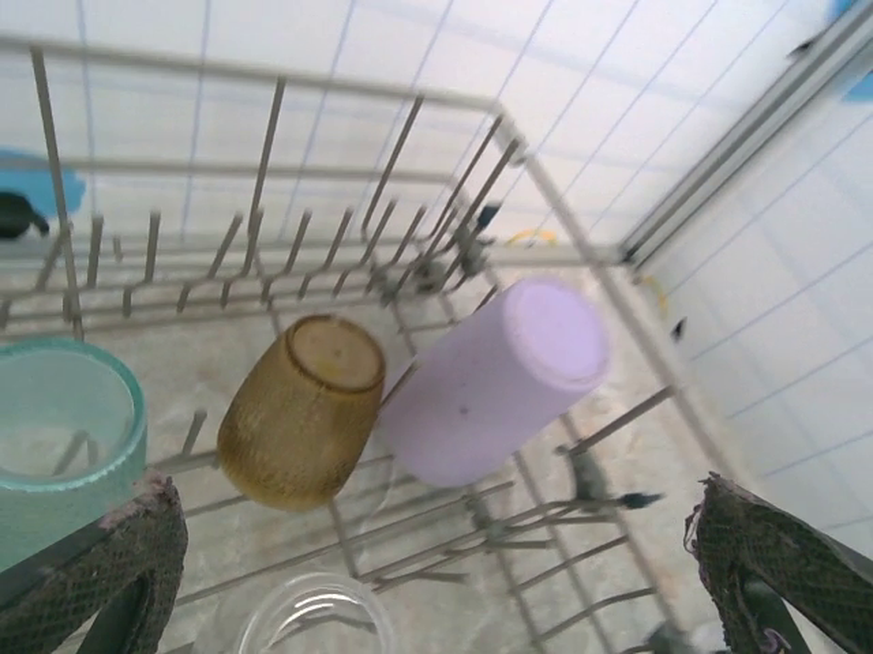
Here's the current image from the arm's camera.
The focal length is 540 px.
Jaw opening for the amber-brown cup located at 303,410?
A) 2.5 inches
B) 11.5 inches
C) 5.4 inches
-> A
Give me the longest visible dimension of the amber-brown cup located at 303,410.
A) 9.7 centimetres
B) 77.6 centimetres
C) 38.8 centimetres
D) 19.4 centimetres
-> A
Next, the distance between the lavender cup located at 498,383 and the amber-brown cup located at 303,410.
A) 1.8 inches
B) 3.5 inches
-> B
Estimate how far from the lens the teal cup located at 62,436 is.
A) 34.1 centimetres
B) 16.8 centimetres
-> B
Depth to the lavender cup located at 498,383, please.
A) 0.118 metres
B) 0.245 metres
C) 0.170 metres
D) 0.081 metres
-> B
